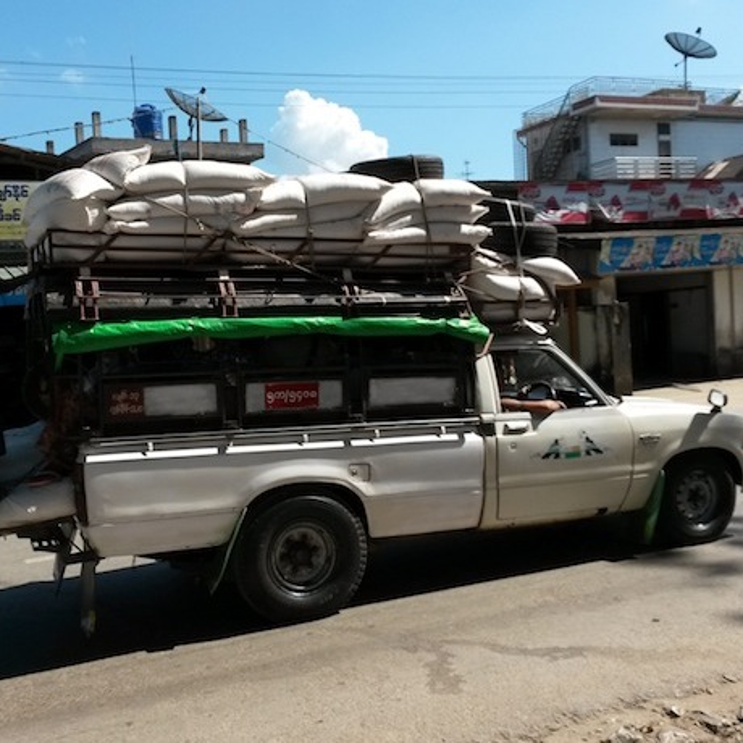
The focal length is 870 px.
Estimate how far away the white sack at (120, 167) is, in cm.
483.6
